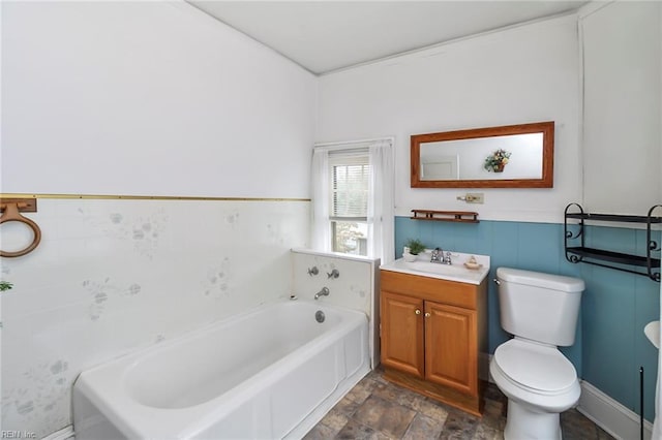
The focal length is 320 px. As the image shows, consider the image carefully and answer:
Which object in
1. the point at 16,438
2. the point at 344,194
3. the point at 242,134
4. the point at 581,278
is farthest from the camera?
the point at 344,194

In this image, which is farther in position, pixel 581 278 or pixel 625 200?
pixel 581 278

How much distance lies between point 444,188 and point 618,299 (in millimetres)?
1282

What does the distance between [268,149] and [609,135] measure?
7.69 feet

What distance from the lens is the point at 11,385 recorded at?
1.51 meters

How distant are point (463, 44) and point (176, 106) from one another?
2.17 meters

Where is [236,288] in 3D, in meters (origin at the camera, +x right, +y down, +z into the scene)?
(-0.74, 0.54, 2.53)

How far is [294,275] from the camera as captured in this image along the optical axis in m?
3.04

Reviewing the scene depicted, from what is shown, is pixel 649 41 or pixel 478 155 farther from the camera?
pixel 478 155

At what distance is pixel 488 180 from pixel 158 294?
242 centimetres

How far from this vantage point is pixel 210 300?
7.70 ft

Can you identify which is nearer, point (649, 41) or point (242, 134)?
point (649, 41)

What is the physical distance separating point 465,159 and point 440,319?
1.23 m

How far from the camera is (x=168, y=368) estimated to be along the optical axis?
1996 mm

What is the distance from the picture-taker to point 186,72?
2162mm

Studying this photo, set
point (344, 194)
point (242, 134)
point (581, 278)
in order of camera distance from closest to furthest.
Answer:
point (581, 278) → point (242, 134) → point (344, 194)

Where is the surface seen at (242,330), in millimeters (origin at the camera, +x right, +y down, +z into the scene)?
(-673, 838, 2469)

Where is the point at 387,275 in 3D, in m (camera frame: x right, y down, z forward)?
(0.42, 0.41, 2.41)

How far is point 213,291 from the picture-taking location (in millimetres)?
2363

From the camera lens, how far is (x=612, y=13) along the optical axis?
1837 millimetres

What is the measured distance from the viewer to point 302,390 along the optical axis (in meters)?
1.88

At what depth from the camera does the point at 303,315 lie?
2.79m

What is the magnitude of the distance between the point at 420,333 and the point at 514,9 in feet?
7.47
